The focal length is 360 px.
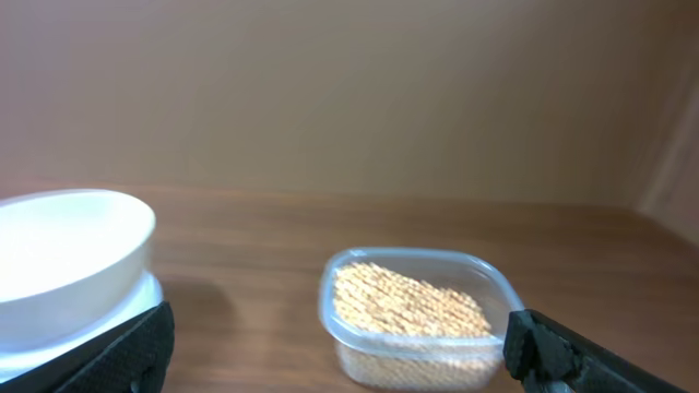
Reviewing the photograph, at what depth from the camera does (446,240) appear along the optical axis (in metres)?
0.512

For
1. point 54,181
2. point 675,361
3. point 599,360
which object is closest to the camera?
point 599,360

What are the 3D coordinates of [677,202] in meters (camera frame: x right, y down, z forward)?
(0.548, 0.011, 0.579)

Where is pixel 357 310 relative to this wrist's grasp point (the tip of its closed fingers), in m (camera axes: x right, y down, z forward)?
(0.010, 0.056, 0.184)

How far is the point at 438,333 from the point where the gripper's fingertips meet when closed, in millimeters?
226

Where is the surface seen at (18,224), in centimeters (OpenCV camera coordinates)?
(-30.9, 2.7, 33.0)

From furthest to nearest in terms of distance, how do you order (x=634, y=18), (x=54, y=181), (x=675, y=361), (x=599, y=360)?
(x=54, y=181) > (x=634, y=18) > (x=675, y=361) > (x=599, y=360)

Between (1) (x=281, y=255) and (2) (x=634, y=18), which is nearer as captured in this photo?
(1) (x=281, y=255)

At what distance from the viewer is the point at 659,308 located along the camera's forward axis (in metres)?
0.399

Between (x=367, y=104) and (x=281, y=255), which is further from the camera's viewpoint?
(x=367, y=104)

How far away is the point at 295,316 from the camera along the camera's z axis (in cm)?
36.0

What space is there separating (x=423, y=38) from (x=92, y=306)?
1.708ft

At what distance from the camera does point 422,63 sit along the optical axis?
0.549 m

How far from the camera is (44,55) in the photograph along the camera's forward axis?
1.788ft

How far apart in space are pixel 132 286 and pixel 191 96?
1.208 feet

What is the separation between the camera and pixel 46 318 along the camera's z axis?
243mm

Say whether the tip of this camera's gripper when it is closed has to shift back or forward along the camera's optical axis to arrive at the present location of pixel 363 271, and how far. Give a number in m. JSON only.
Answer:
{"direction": "forward", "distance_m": 0.233}

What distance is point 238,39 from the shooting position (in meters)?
0.536

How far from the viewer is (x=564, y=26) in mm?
527

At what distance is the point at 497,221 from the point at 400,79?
0.279 m

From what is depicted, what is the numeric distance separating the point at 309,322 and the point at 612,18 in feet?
1.992

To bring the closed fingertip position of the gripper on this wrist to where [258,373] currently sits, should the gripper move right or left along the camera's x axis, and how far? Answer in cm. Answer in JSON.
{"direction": "left", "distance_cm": 7.4}

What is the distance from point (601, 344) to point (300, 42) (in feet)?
1.748

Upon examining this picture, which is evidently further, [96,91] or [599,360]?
[96,91]

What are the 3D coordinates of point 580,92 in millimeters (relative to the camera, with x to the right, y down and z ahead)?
(379, -167, 566)

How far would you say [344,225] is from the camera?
0.537m

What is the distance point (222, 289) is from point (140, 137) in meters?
0.363
